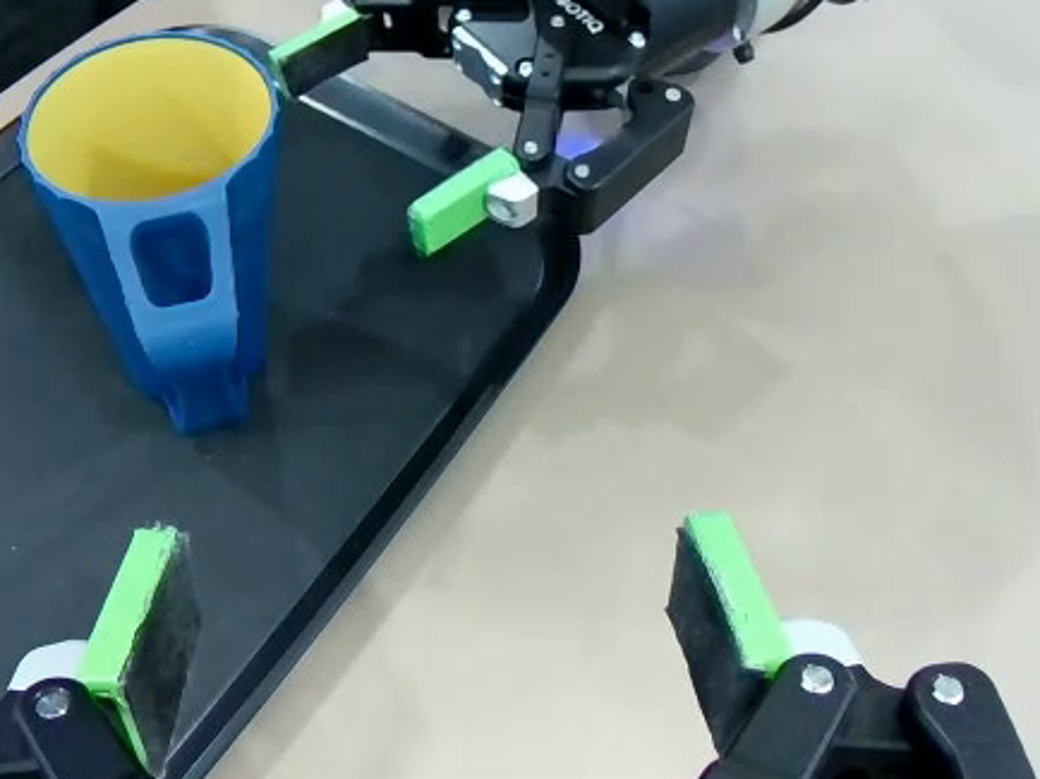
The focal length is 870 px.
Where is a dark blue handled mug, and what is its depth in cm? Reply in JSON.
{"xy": [149, 154], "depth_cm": 28.4}
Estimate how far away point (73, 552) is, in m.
0.278
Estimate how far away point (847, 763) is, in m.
0.086
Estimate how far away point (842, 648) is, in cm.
10.0
